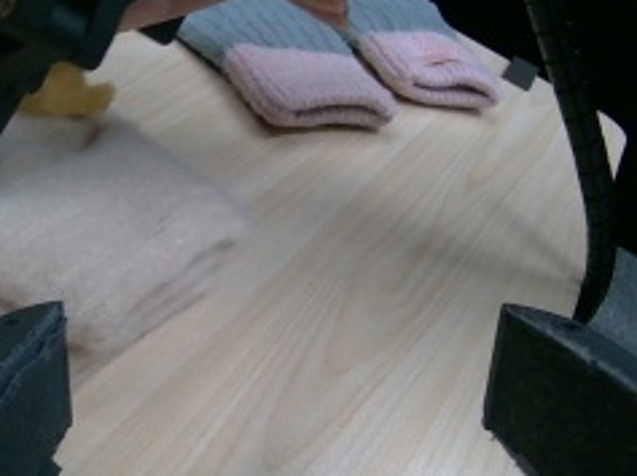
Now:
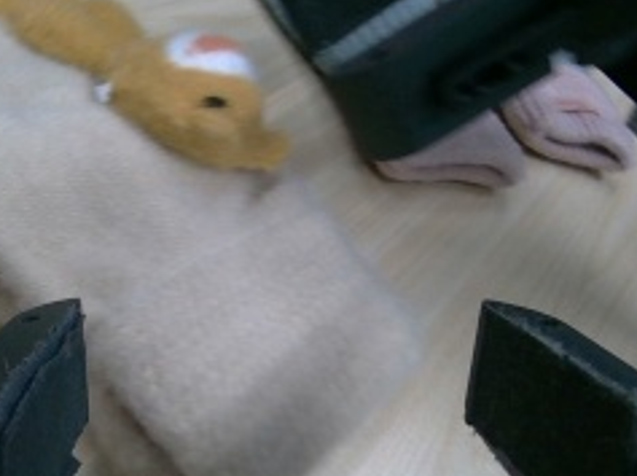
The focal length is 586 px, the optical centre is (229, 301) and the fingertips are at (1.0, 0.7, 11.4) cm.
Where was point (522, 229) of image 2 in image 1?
[407, 156]
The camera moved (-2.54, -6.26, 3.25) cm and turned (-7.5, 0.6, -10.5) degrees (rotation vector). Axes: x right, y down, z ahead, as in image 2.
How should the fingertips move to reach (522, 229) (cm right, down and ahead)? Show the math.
In image 1: (407, 156)
Lens distortion: small
With the camera's turn undone = (407, 156) rotated by (7.5, -0.6, 10.5) degrees = (438, 109)
Shift in y = 109 - 229 = -120 px
Pixels from centre = 109 - 301 = -192 px
Depth = (focal length * move down - pixels from centre * move ahead) / shift = (586 * (-6.26) - (-192) * 3.25) / (-120) = (-3668.36 - (-624)) / (-120) = -3044.36 / (-120) = 25.4 cm
Right of the camera = (x - centre x) * depth / focal length = (522 - 229) * 25.4 / 586 = 12.7 cm
Down from the camera = (y - centre y) * depth / focal length = (229 - 301) * 25.4 / 586 = -3.1 cm
Offset = (right, down, depth) - fingertips = (12.7, -3.1, 25.4) - (1.0, 0.7, 11.4) = (11.7, -3.8, 14.0) cm
If I closed now, would that point be between the fingertips? no
